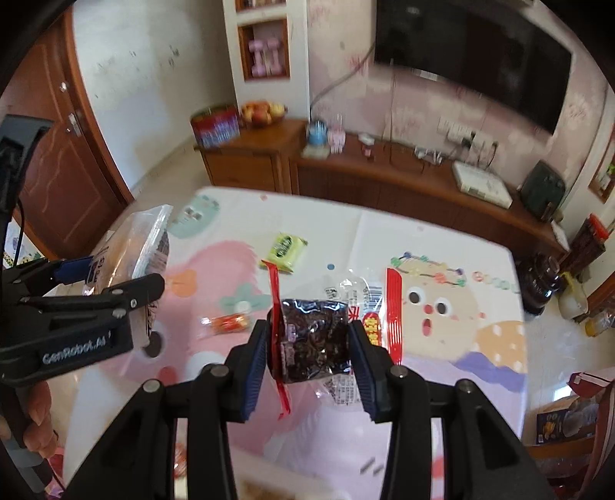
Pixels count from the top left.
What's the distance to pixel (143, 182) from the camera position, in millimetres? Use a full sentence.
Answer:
Looking through the camera, pixel (143, 182) is about 1661 mm away.
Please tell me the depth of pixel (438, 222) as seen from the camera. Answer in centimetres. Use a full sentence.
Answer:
Pixel (438, 222) sits 107.0 cm from the camera.
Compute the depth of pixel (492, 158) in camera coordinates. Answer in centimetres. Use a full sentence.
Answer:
Measured from the camera, pixel (492, 158) is 96.3 cm away.
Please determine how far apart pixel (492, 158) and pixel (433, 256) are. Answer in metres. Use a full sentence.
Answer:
Pixel (492, 158) and pixel (433, 256) sit about 1.245 m from each other.
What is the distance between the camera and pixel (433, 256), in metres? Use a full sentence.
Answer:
Pixel (433, 256) has a depth from the camera of 0.344 m.
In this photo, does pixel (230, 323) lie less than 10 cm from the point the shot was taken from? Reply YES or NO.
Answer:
NO.
